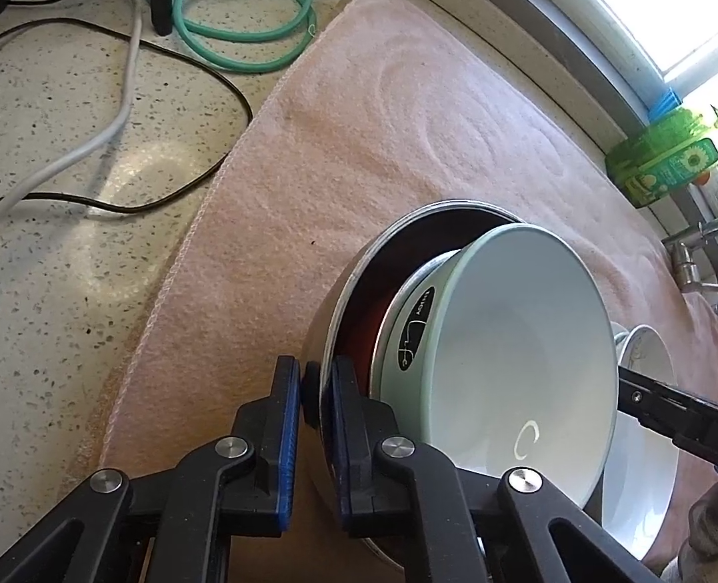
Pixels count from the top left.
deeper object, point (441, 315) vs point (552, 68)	Point (552, 68)
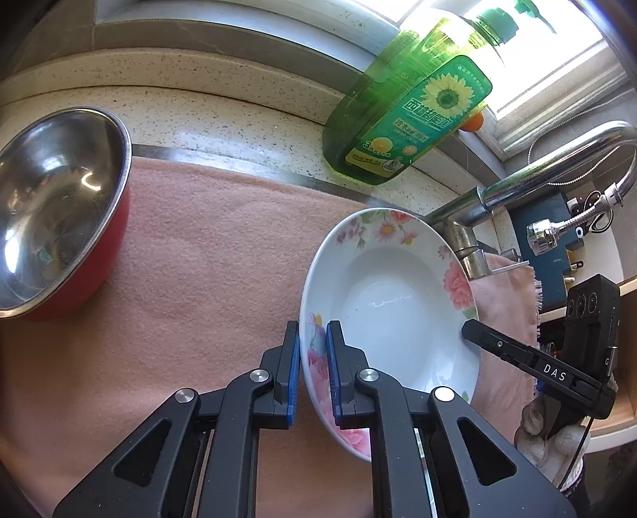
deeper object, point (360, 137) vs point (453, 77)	Point (360, 137)
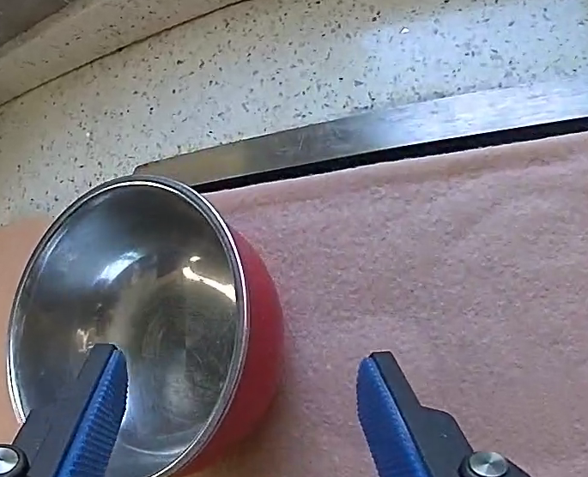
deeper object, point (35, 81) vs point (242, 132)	Point (35, 81)
